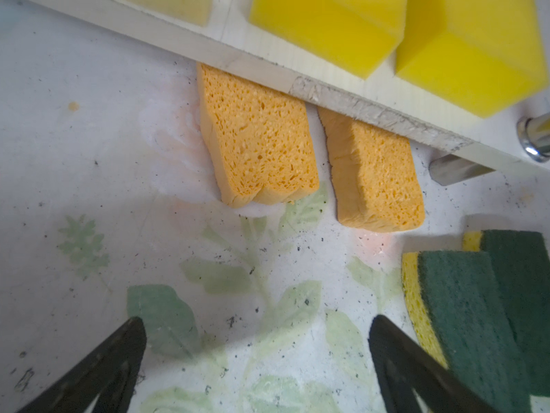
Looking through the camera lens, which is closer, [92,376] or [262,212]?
[92,376]

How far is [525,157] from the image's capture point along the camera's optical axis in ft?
0.532

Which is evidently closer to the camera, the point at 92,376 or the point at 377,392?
the point at 92,376

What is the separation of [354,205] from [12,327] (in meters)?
0.204

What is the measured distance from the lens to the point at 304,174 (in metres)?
0.144

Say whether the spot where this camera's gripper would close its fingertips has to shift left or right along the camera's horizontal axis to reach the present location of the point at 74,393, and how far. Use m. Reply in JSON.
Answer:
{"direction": "left", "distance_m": 0.045}

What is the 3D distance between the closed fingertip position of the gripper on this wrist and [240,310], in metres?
0.056

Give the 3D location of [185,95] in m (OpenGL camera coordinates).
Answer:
(-0.066, 0.076, -0.164)

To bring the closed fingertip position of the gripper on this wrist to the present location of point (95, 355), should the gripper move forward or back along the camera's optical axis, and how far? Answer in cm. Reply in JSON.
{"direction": "back", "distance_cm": 2.5}

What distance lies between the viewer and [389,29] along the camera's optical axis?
0.107 meters

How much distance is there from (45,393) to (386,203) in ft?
0.581

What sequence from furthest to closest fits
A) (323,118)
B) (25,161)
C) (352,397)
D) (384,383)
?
(323,118), (352,397), (25,161), (384,383)

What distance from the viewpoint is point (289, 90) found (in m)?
0.128

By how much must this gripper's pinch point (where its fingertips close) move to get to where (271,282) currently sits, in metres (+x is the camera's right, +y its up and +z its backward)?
(0.004, 0.001, -0.062)

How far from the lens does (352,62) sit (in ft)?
0.402

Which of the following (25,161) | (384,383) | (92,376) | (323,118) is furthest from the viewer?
(323,118)

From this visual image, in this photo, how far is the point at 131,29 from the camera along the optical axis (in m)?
0.104

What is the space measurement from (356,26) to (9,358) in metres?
0.224

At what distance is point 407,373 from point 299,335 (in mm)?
88

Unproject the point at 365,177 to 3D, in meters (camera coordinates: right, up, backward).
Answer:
(0.060, 0.018, -0.160)

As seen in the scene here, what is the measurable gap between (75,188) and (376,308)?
0.215 m

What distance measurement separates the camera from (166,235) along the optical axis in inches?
5.58

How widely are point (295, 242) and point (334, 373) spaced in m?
0.083

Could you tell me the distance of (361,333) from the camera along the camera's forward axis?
0.561ft

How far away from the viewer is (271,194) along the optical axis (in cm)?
13.8

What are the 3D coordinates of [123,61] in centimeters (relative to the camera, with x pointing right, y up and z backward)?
(-10.7, 9.6, -15.4)

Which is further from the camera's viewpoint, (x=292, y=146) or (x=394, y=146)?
(x=394, y=146)
